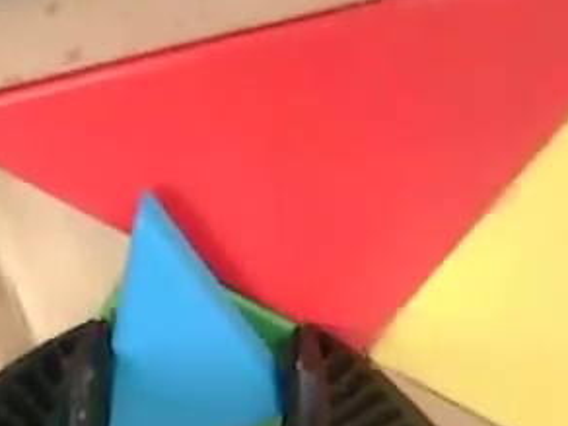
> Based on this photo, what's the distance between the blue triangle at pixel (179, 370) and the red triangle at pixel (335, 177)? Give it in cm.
3.3 cm
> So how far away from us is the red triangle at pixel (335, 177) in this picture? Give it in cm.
11.5 cm
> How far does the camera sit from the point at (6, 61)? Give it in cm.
10.5 cm
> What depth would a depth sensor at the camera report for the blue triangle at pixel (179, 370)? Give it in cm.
11.7 cm
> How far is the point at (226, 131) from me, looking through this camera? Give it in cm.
11.1 cm
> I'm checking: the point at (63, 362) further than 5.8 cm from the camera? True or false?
True
